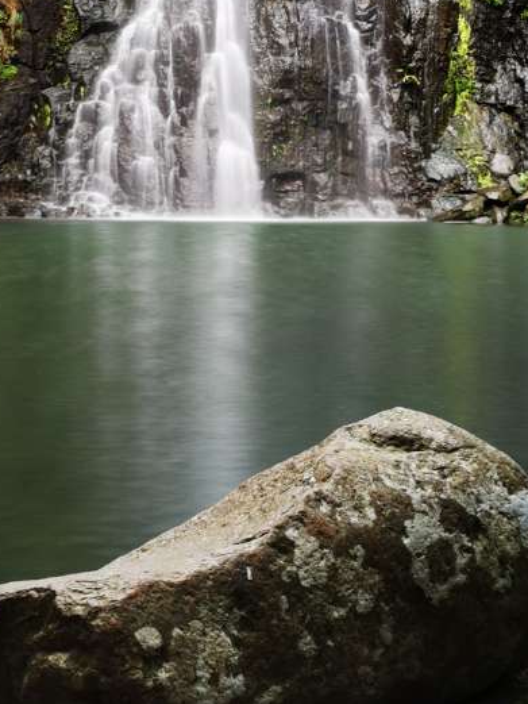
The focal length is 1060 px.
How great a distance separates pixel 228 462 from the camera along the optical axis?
5461 millimetres

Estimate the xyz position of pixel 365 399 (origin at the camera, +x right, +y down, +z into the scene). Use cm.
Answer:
(62, 28, 667)

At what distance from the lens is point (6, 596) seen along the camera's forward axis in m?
2.28

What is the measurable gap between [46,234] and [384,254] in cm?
576

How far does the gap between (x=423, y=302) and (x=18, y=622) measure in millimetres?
8444

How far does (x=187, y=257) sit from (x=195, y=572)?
11699 mm

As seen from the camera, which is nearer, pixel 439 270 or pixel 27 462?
pixel 27 462

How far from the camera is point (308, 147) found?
69.9ft

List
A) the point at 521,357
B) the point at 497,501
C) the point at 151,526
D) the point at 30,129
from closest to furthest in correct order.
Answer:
the point at 497,501 → the point at 151,526 → the point at 521,357 → the point at 30,129

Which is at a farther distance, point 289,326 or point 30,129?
point 30,129

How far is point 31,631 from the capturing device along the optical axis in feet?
7.31

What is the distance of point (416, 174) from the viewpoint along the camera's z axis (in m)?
21.7

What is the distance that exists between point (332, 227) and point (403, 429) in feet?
53.9

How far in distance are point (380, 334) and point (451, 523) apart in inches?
247

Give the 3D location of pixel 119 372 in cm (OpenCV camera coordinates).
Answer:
(-102, 13, 753)

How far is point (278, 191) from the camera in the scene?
21.3m

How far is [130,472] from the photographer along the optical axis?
207 inches

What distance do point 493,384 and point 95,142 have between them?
50.3 ft

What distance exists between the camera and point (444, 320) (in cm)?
933

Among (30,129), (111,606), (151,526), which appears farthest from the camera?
(30,129)

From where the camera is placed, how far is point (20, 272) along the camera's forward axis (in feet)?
40.2

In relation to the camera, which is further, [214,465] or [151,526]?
[214,465]

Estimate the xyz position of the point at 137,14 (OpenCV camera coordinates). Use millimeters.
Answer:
(-2675, -7103, 21562)
